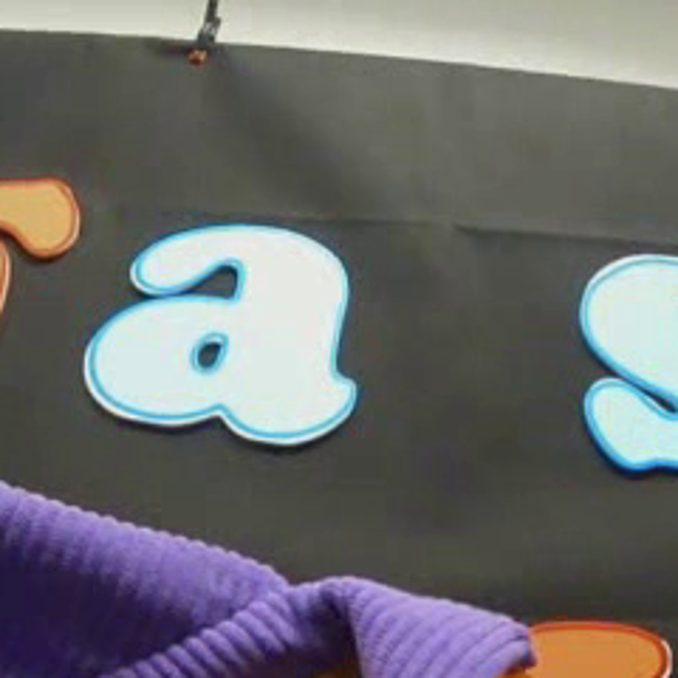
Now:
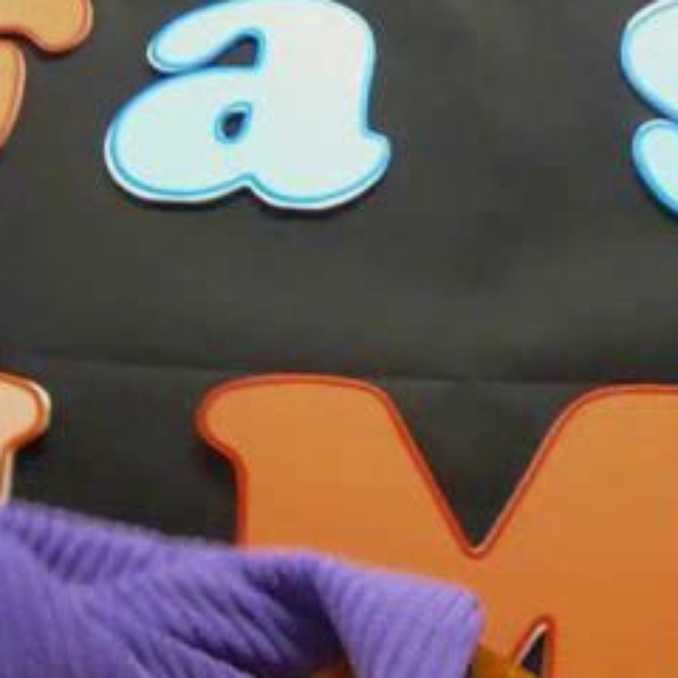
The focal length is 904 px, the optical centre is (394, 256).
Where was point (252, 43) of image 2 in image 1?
[232, 274]
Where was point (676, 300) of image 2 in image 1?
[616, 545]
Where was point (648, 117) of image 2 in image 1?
[600, 375]
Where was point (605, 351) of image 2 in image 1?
[549, 590]
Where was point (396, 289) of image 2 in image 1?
[358, 525]
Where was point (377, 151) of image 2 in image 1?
[344, 393]
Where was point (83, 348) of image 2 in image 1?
hidden
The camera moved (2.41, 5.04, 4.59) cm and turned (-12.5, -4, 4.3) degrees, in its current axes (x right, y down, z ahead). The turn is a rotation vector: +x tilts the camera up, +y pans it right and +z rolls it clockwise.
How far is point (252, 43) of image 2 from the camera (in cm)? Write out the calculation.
Match in image 1: (232, 274)
Lens distortion: too large to triangulate
Depth by eye ≈ 68.5 cm
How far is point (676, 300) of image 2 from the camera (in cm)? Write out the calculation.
Match in image 1: (616, 545)
Lens distortion: too large to triangulate
Depth by eye ≈ 54.4 cm
